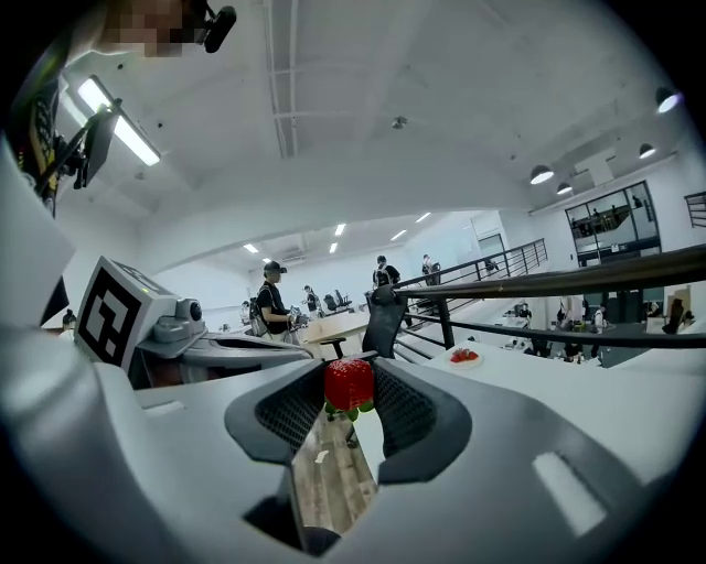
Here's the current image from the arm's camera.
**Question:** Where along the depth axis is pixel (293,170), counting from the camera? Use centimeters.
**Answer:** Its depth is about 225.4 cm.

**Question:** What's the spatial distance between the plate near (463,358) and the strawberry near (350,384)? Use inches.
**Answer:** Roughly 25.9 in in a straight line.

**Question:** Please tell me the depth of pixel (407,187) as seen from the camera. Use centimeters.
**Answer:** It's roughly 273.1 cm from the lens.

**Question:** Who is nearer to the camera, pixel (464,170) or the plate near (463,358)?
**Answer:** The plate near (463,358) is nearer.

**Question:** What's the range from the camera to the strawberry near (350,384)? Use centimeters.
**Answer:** It's about 8.7 cm away.

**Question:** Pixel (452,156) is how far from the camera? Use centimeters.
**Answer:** 282.2 cm, roughly.

